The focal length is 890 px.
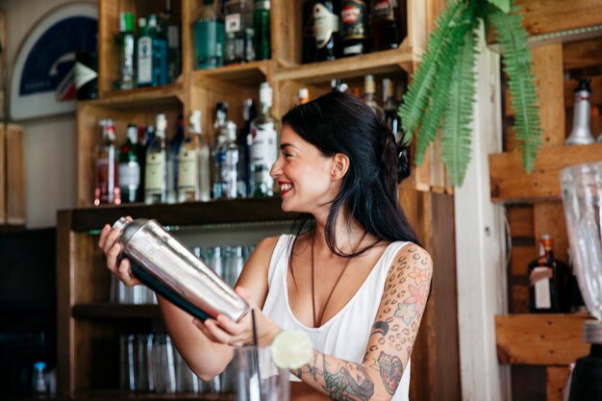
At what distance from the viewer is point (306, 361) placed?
1.03m

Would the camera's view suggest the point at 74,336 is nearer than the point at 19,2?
Yes

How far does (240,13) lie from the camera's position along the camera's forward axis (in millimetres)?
3010

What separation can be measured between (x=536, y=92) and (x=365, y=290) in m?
0.97

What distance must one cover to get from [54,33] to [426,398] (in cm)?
230

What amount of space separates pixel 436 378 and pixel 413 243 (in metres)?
0.79

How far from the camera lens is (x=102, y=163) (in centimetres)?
326

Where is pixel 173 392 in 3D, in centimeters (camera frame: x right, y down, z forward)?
(-42, 64, 295)

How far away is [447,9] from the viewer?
2.46 meters

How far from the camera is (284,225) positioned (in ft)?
9.64

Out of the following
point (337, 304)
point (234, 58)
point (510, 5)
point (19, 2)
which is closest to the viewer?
point (337, 304)

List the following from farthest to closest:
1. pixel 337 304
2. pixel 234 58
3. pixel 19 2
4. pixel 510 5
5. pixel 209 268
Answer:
1. pixel 19 2
2. pixel 234 58
3. pixel 510 5
4. pixel 337 304
5. pixel 209 268

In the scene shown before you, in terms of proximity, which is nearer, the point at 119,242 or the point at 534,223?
the point at 119,242

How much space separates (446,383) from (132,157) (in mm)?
1373

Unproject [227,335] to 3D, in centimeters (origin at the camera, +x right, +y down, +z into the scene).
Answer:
(-10, 18, 121)

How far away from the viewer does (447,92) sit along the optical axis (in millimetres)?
2475

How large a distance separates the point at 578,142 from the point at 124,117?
1.77m

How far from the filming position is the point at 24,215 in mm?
3846

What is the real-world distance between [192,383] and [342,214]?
4.15 ft

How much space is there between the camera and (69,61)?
371cm

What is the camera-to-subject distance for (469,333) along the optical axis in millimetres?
2609

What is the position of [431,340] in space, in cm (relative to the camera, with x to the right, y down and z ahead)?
(36, 39, 247)
